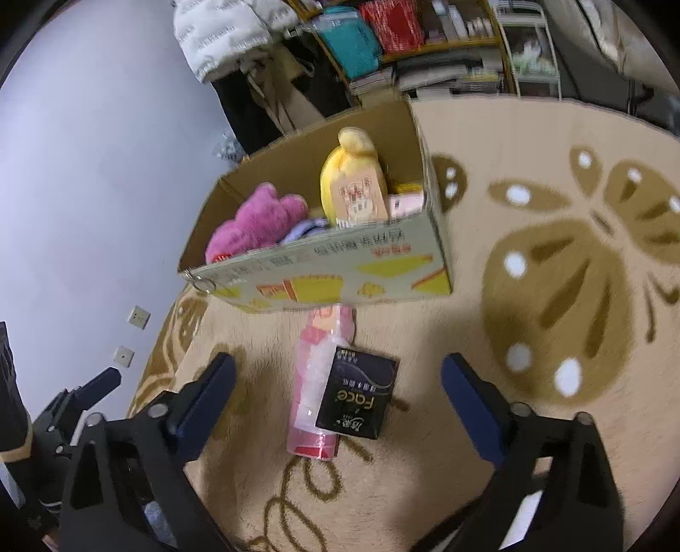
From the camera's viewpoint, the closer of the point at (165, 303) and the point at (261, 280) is the point at (261, 280).
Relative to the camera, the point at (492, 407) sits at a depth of 6.8 centimeters.
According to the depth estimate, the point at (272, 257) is 17.4 centimeters from the camera.
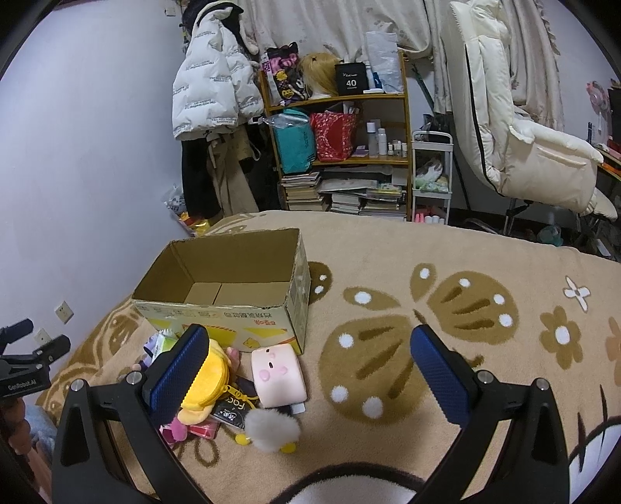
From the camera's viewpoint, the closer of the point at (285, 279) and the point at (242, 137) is the point at (285, 279).
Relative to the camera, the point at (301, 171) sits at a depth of 118.0 centimeters.
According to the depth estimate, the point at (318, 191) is 124.4 centimeters from the camera.
